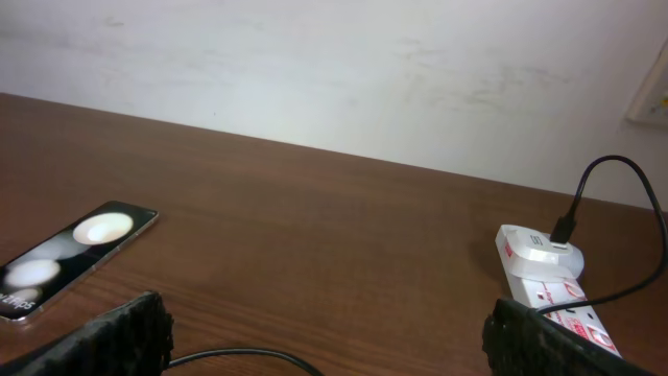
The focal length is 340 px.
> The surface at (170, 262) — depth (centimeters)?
34.3 cm
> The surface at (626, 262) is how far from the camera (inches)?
16.8 in
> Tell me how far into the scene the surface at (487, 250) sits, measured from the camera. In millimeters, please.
418 mm
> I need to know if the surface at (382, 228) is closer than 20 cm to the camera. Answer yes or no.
No
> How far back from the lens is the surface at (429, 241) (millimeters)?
421 mm
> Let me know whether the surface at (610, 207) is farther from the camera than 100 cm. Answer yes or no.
No
